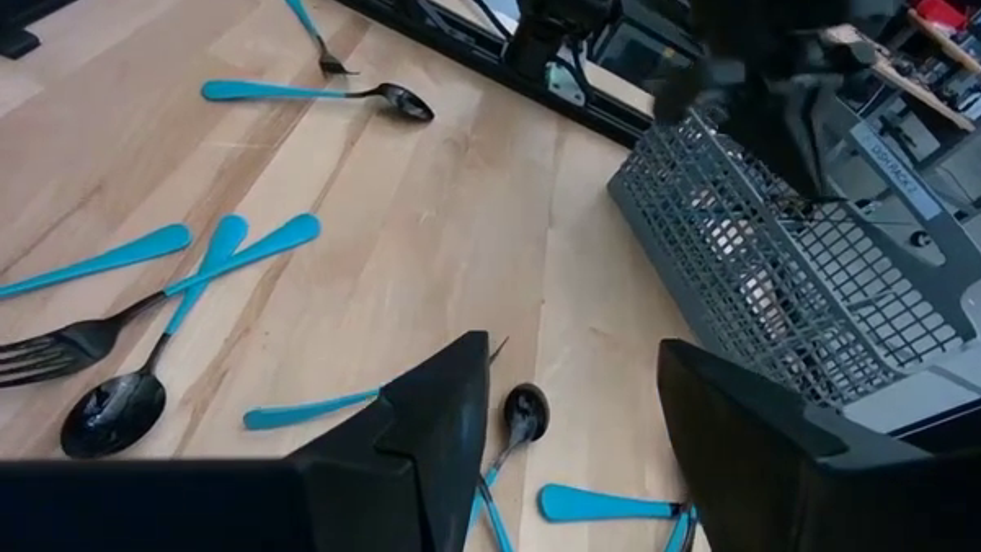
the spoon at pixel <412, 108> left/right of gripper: left
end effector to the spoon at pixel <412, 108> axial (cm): 42.4
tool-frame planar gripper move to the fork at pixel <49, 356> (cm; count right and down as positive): -24.3, 7.7
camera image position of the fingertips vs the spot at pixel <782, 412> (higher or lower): higher
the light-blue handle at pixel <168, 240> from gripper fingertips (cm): 31.4
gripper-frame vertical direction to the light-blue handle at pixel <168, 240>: down
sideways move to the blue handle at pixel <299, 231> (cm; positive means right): -17.0
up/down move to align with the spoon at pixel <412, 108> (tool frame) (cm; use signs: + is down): -1.7
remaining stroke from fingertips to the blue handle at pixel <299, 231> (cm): 25.8
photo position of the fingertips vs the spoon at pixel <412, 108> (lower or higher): lower
